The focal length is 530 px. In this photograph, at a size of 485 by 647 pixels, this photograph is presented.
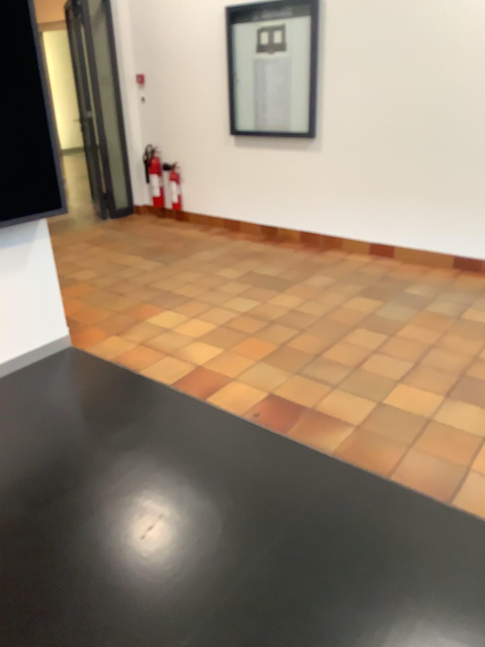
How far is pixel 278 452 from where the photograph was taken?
2.33 m

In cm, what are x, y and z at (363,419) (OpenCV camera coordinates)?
(58, 49, 253)

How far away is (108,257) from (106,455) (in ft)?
9.21

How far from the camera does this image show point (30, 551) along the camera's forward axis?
6.12 feet

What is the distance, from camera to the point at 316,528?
75.4 inches

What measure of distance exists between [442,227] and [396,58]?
1388 mm

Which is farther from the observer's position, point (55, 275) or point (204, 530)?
point (55, 275)

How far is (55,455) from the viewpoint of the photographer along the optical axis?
2336mm

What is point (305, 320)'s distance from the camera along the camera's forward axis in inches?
140

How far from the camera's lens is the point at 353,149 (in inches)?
183

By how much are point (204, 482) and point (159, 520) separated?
10.1 inches

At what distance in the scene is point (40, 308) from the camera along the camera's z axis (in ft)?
10.2

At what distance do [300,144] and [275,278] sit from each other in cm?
147

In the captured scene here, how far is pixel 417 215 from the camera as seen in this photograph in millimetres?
4531

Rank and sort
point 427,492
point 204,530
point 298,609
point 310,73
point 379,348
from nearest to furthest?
point 298,609 → point 204,530 → point 427,492 → point 379,348 → point 310,73

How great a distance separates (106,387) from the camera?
112 inches

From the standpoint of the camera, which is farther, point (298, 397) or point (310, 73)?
point (310, 73)

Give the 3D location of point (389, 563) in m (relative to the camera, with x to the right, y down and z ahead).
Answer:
(0.49, 0.82, 1.77)

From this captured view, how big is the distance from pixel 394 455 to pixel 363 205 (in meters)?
3.01

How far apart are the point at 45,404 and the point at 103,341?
0.72 metres

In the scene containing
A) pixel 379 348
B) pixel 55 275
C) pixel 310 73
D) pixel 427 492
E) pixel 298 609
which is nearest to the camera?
pixel 298 609

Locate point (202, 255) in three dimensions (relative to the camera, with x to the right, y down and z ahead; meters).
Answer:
(-0.36, -0.56, 4.89)

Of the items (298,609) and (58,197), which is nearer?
(298,609)
